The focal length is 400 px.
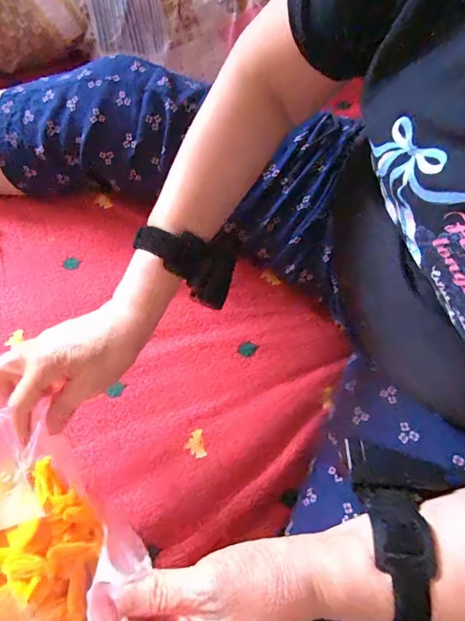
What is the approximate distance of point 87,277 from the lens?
46.9cm

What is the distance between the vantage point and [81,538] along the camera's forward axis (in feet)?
1.159

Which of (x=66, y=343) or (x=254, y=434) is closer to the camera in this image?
(x=66, y=343)

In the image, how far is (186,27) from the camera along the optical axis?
1.610 feet

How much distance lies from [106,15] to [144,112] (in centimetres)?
22.2

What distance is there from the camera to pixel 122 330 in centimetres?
31.1

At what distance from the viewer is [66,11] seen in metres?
0.474

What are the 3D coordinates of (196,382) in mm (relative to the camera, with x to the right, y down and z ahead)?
(-42, 77, 451)

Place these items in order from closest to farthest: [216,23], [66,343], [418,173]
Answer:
[418,173]
[66,343]
[216,23]

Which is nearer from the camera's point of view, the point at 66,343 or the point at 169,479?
the point at 66,343

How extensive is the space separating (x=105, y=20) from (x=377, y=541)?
632 mm

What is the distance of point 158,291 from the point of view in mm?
323

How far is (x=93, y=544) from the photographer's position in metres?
0.355

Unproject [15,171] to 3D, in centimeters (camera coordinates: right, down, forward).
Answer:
(-26.0, -16.6, 44.2)

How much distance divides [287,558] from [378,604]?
59 millimetres

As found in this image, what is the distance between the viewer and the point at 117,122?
0.397m

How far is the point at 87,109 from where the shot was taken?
39.3 centimetres

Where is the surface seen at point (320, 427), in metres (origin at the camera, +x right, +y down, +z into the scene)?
(0.091, 0.121, 0.448)

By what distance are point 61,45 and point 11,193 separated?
0.222 m

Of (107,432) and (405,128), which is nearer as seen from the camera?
(405,128)

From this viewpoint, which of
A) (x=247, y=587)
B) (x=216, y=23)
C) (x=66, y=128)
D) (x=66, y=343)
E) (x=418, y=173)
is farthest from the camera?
(x=216, y=23)

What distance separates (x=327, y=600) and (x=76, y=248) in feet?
1.343

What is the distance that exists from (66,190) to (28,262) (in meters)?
0.099
